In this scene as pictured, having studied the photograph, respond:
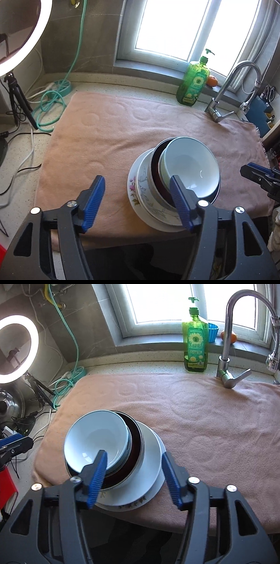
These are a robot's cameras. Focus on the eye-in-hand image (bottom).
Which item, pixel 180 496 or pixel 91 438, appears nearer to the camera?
pixel 180 496

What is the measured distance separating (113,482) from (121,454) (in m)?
0.044

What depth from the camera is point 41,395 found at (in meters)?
0.462

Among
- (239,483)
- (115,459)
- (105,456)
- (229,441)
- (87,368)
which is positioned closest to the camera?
(105,456)

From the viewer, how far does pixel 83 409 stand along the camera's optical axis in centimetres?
41.9

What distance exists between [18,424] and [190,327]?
855 millimetres

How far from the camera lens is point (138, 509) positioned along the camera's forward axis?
232 millimetres

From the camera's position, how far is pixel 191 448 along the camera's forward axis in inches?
11.01

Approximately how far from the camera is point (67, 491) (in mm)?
63

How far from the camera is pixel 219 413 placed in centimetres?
30.6

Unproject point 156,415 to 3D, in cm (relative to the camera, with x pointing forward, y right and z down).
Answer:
(34.3, 4.1, -2.2)

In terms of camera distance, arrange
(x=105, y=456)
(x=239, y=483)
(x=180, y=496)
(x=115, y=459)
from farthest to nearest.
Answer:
(x=239, y=483), (x=115, y=459), (x=105, y=456), (x=180, y=496)

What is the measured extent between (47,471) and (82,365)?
58.9 centimetres

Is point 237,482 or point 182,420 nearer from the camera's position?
point 237,482

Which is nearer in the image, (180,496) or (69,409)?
(180,496)

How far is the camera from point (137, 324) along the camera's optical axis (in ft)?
1.739

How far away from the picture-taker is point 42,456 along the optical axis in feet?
1.139

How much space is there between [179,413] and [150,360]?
34.2cm

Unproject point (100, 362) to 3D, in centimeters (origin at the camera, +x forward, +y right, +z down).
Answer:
(62.2, -20.1, -31.7)

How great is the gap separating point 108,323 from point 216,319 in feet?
1.691

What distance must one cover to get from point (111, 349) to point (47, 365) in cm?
36.6

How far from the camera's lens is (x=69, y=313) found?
1.302ft

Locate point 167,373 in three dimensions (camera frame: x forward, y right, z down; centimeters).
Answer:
(43.8, 9.6, -17.1)
